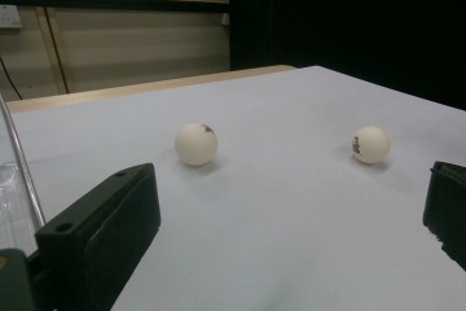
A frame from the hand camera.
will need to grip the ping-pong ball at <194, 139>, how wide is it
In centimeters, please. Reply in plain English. Approximately 3.7 centimetres.
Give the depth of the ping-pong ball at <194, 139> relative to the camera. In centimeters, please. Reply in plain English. It's roughly 24.9 centimetres from the lens.
